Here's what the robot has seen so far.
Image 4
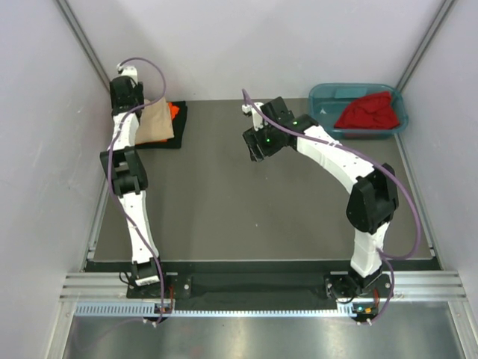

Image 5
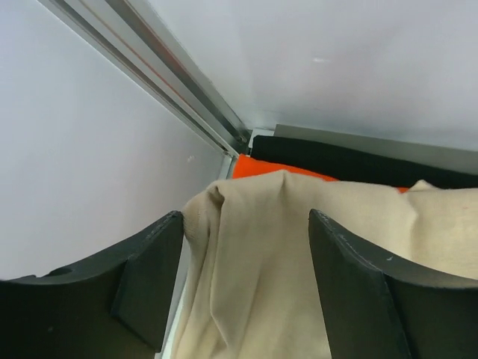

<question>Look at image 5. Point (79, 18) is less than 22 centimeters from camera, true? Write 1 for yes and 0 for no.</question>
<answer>1</answer>
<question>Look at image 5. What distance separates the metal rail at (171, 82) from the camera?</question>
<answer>approx. 20.9 centimeters</answer>
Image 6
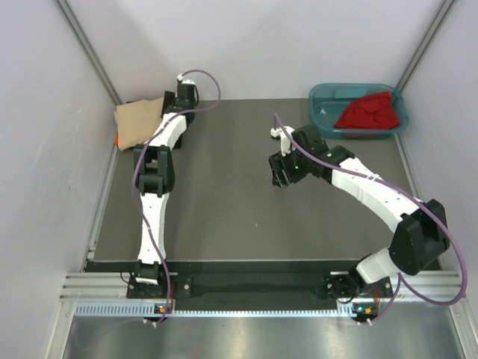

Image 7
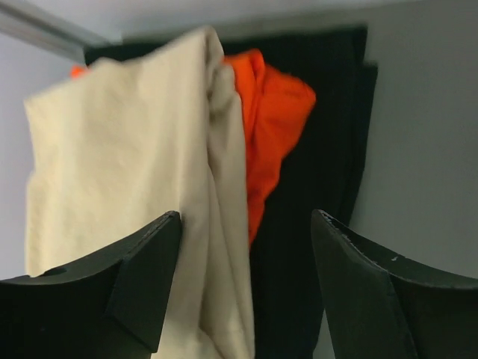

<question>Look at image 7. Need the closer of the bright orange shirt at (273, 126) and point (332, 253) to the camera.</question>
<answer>point (332, 253)</answer>
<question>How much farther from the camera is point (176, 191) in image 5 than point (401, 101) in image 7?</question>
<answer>8.9 centimeters</answer>
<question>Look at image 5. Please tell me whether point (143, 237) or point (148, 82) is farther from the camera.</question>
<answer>point (148, 82)</answer>
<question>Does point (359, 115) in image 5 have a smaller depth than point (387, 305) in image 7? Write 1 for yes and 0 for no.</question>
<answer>0</answer>
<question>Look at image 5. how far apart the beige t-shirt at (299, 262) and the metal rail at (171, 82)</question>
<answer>approx. 15.0 centimeters</answer>
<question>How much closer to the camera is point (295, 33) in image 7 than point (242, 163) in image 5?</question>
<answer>4.0 centimeters</answer>
